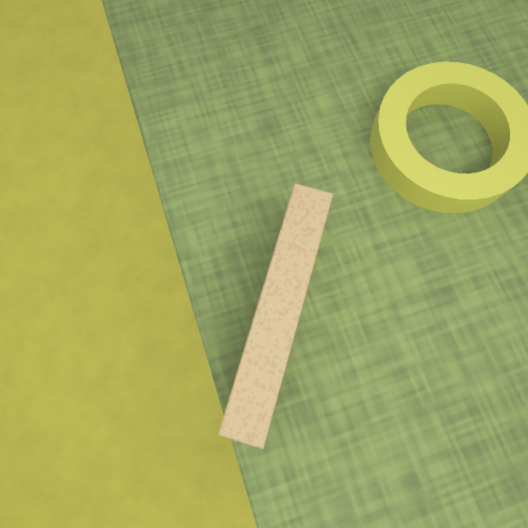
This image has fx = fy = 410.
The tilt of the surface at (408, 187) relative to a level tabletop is 90°.
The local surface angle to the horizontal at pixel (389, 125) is 0°.
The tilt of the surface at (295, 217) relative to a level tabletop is 0°.
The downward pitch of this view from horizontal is 74°.
